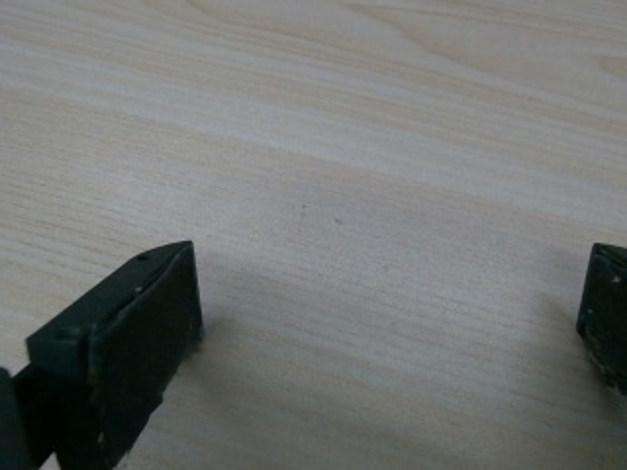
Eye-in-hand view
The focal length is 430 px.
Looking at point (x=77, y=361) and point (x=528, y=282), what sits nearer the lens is point (x=77, y=361).
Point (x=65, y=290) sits 11 cm from the camera.
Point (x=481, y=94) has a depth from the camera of 13 cm.
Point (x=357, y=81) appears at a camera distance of 14 cm.
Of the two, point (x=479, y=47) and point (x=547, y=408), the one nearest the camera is point (x=547, y=408).
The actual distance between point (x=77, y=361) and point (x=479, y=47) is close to 15 cm.
